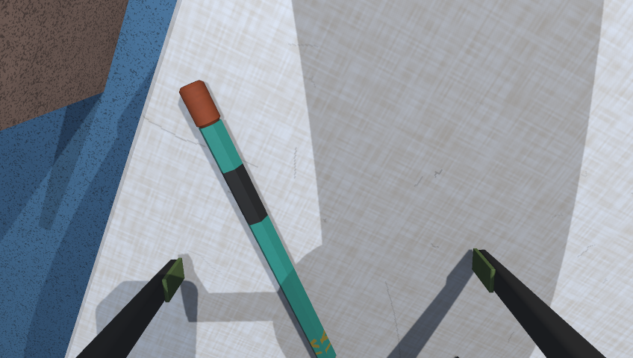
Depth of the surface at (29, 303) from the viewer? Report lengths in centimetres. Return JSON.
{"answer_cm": 117.9}
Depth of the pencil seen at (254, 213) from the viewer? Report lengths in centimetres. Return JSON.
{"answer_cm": 14.1}
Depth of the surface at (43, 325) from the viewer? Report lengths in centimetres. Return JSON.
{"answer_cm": 120.9}
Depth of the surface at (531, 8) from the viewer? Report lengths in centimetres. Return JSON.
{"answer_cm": 12.1}
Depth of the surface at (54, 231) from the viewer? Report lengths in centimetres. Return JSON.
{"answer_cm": 108.3}
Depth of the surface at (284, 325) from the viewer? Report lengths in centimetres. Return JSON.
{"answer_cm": 17.0}
